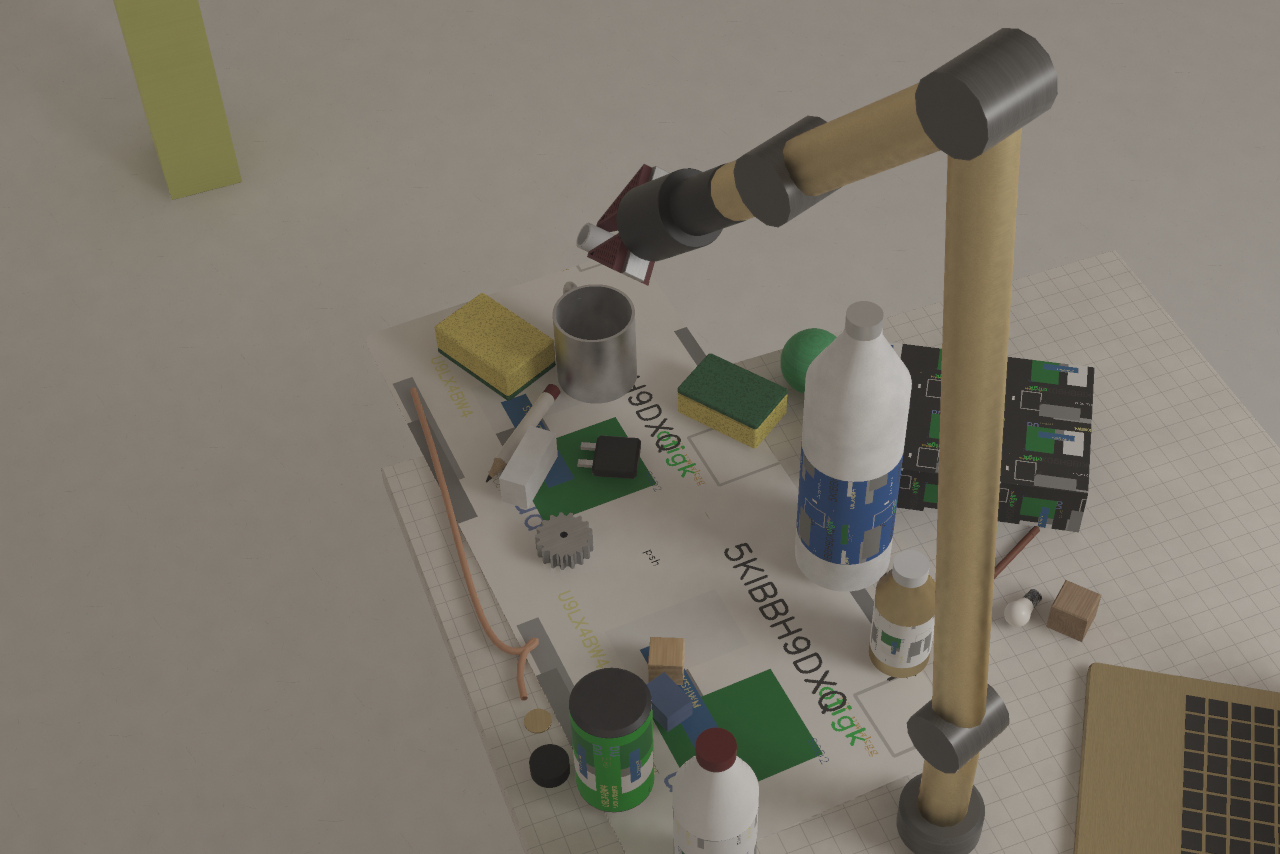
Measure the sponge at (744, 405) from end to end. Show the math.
True span: about 9.9 cm
Opposite edges: (687, 378), (777, 422)
Span in pixels = sqrt((777 - 687)^2 + (422 - 378)^2) = 100 px
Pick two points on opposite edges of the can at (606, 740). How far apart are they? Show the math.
True span: about 6.4 cm
Opposite edges: (572, 742), (652, 738)
Span in pixels = sqrt((652 - 572)^2 + (742 - 738)^2) = 80 px
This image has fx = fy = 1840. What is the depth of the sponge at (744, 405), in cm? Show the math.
Depth = focal length * true span / span in pixels = 1840 * 9.9 / 100 = 182.2 cm
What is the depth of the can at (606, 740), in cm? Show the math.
Depth = focal length * true span / span in pixels = 1840 * 6.4 / 80 = 147.2 cm
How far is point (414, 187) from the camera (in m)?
3.296
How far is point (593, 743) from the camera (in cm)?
144.7
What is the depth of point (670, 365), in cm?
186.7
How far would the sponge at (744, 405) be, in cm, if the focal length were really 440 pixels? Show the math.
Depth = focal length * true span / span in pixels = 440 * 9.9 / 100 = 43.6 cm
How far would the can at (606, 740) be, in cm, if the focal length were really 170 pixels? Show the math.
Depth = focal length * true span / span in pixels = 170 * 6.4 / 80 = 13.6 cm
